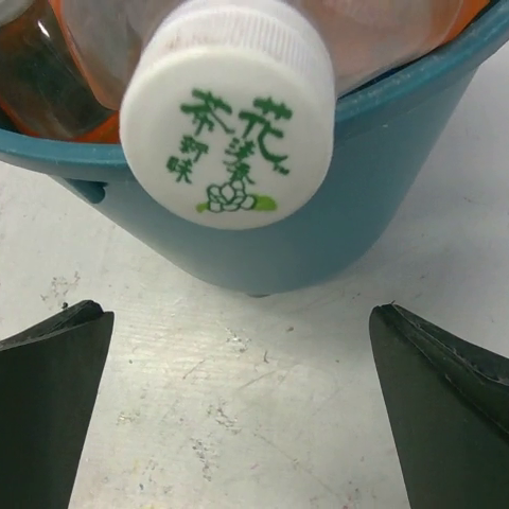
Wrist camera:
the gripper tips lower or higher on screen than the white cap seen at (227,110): Lower.
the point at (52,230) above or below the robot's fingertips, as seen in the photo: Above.
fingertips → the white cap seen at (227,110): 0.097m.
